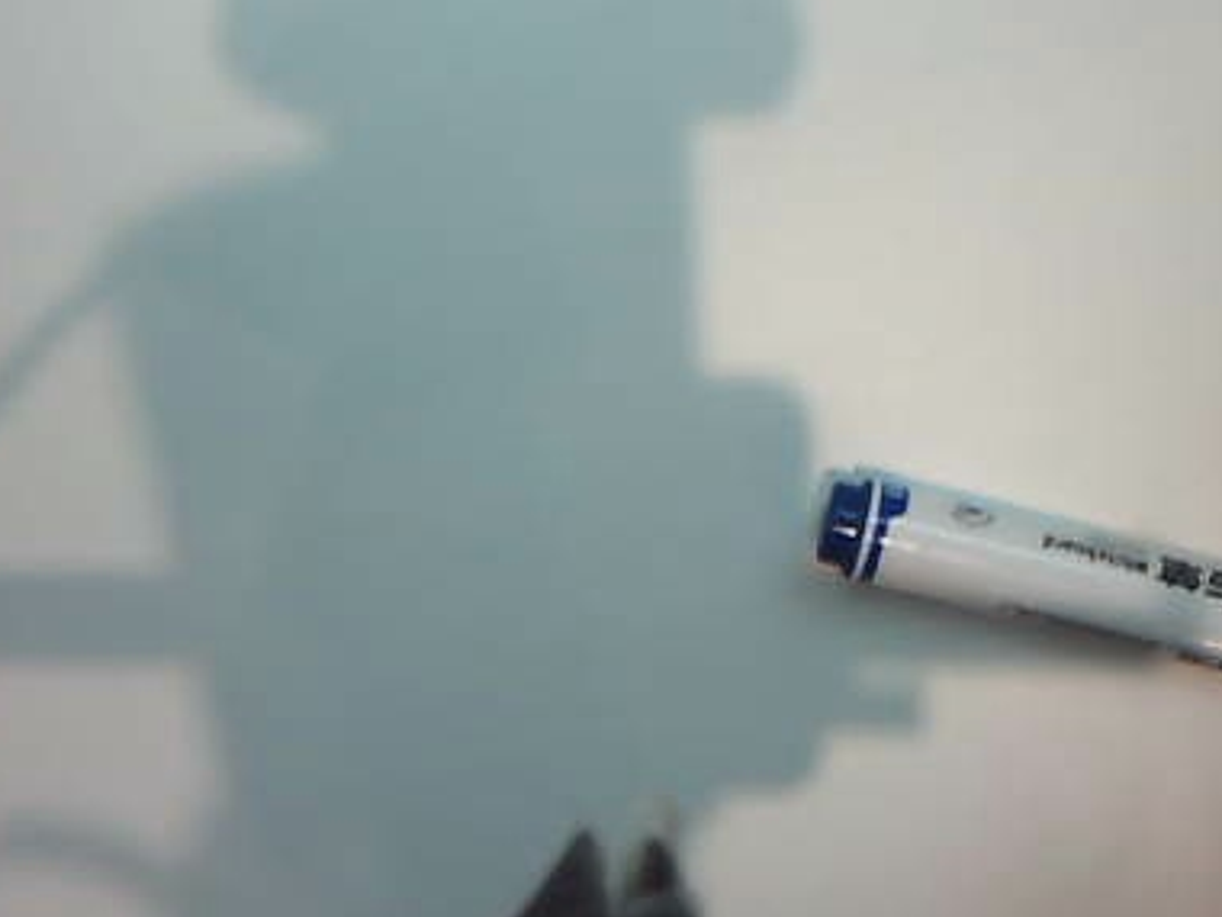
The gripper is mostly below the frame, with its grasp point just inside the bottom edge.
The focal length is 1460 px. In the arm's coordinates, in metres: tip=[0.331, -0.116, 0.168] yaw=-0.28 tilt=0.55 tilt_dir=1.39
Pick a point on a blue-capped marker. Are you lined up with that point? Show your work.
Blue-capped marker: pixel (898, 532)
Spot straight below the gripper: (748, 583)
Error right in the picture ≈ 0.023 m
Error up in the picture ≈ 0.011 m
Picture right, in the arm's axes = (cos(yaw), sin(yaw)) = (cos(-0.28), sin(-0.28)) = (0.961, -0.276)
Picture up, in the arm's axes = (-sin(yaw), cos(yaw)) = (0.276, 0.961)
Move = error right × picture right + error up × picture up = 0.023 × (0.961, -0.276) + 0.011 × (0.276, 0.961) = (0.025, 0.004) m
Target = tip + move = (0.331, -0.116) + (0.025, 0.004) = (0.356, -0.112) m
Distance to move = √(0.025² + 0.004²) = 0.025 m
Lined up (within 0.02 m)? 0.025 ≥ 0.02, so no
